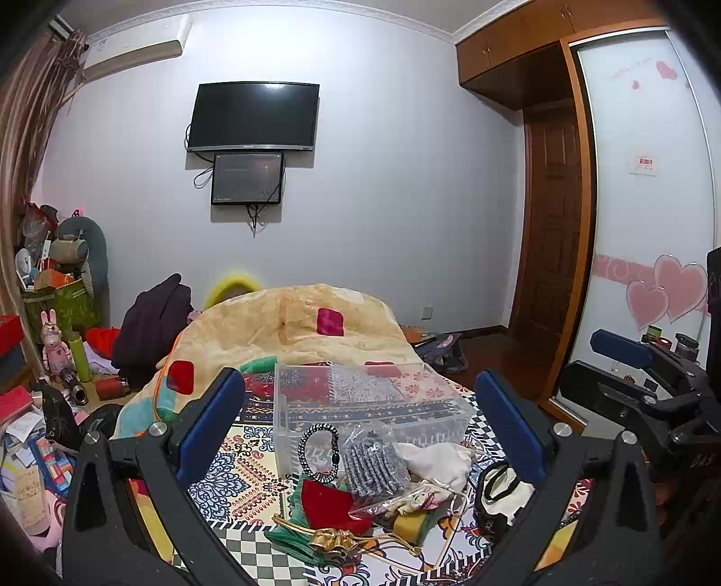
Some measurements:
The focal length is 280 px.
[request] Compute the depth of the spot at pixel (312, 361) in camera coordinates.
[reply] Somewhere near 62.0 centimetres.
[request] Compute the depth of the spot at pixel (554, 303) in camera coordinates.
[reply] Somewhere near 171.6 centimetres.
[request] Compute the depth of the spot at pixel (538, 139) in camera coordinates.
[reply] Somewhere near 169.6 centimetres.
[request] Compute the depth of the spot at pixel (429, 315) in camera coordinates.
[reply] Somewhere near 200.4 centimetres.
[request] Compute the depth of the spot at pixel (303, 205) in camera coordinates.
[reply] Somewhere near 152.2 centimetres.
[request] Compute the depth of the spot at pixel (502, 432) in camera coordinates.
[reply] Somewhere near 7.9 centimetres.
